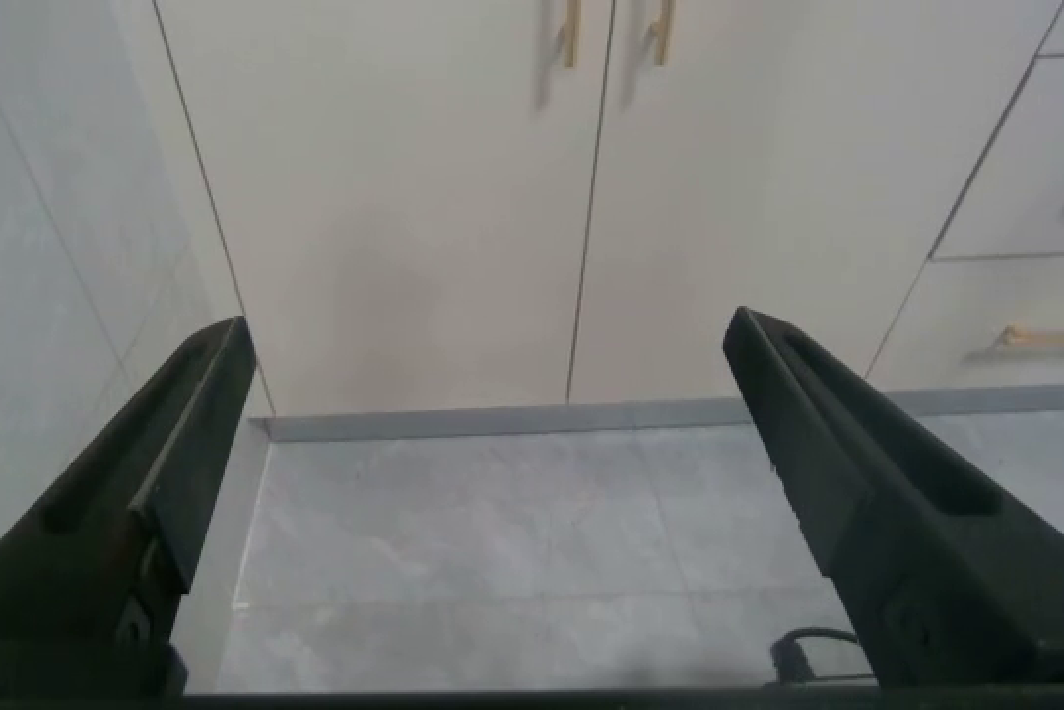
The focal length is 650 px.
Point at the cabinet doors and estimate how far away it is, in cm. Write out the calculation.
Location: (406, 198)
Edge pixels: (217, 207), (588, 207)
Size in the image = 588 - 217 = 371 px
Real size ≈ 38.5 cm
Distance from the camera = focal length × real size / size in the image = 650 × 38.5 / 371 = 67.5 cm
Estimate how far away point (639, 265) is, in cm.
72.6
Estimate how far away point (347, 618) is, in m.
0.754
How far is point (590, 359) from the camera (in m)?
0.818
